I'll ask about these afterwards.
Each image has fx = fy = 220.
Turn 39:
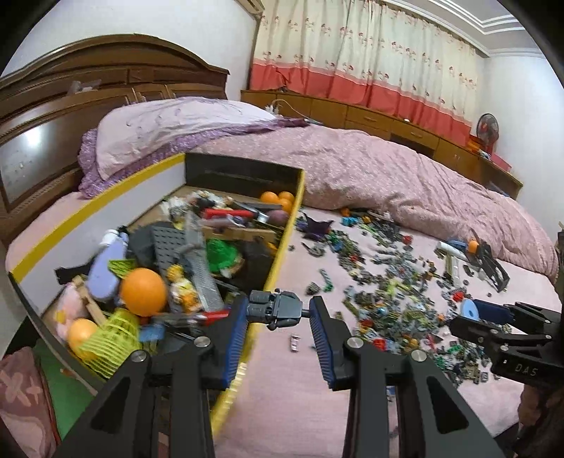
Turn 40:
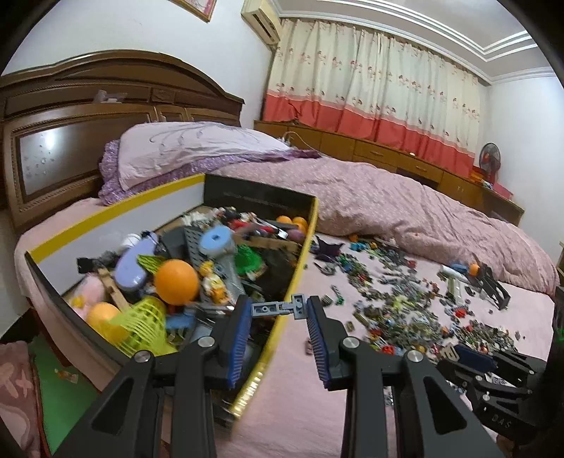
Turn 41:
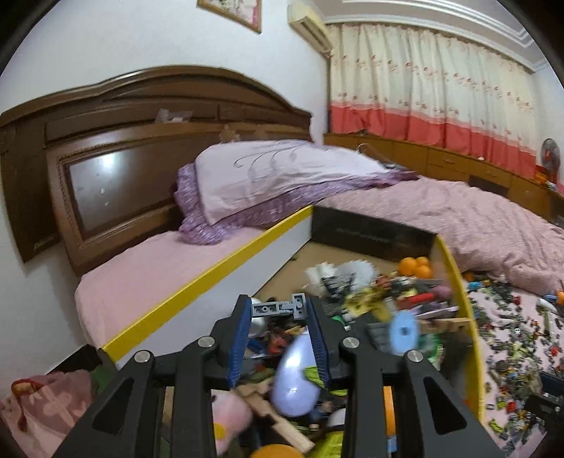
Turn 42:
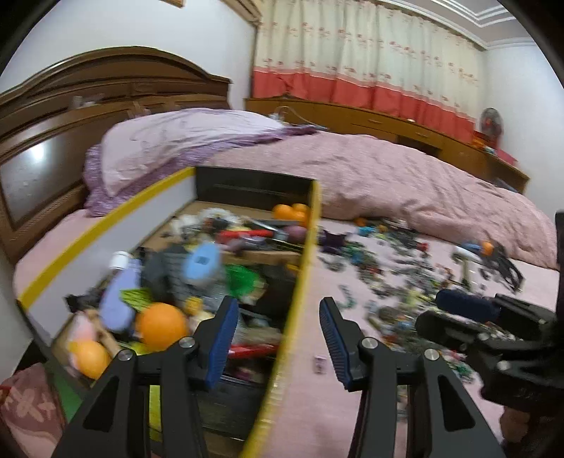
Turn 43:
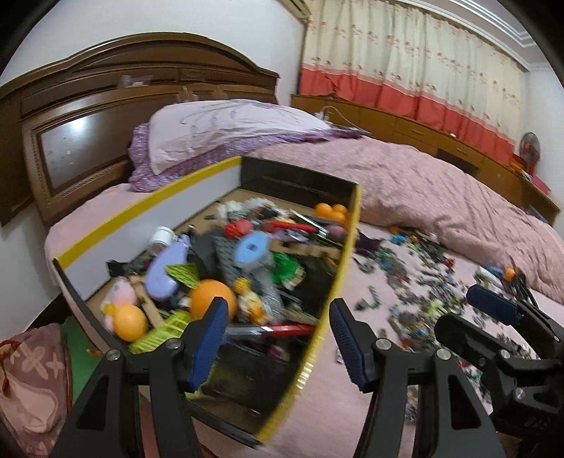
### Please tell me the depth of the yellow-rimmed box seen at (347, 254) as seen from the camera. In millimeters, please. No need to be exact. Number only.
246

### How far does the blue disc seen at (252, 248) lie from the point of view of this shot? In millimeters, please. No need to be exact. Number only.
222

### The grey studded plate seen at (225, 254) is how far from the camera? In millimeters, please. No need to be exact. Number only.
212

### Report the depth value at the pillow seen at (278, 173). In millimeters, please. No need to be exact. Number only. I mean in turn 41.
553

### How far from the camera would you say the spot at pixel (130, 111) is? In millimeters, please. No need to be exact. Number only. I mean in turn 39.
500

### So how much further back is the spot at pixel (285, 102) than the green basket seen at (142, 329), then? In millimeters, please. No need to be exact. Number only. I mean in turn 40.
2057

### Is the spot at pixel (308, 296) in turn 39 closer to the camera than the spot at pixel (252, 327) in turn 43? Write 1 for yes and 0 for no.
0

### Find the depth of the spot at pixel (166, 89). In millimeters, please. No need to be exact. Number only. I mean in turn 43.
667

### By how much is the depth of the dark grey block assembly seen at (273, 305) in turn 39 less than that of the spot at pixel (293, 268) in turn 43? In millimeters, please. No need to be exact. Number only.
117

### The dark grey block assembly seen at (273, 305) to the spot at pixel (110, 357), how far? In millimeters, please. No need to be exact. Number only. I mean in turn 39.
122

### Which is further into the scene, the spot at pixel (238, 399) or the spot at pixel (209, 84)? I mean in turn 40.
spot at pixel (209, 84)

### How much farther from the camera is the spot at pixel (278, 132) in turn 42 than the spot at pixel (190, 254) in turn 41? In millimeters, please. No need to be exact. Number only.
169

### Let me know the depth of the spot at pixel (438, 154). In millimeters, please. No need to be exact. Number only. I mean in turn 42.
1779

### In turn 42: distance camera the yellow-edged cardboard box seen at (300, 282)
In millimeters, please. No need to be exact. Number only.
203

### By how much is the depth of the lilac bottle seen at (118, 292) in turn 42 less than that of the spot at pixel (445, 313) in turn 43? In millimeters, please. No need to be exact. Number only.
98

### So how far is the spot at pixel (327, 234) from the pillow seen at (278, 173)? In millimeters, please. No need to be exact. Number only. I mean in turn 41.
207

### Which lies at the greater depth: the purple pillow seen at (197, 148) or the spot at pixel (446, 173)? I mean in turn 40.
spot at pixel (446, 173)

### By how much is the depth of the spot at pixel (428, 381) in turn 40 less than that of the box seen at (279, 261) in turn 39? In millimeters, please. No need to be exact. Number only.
159

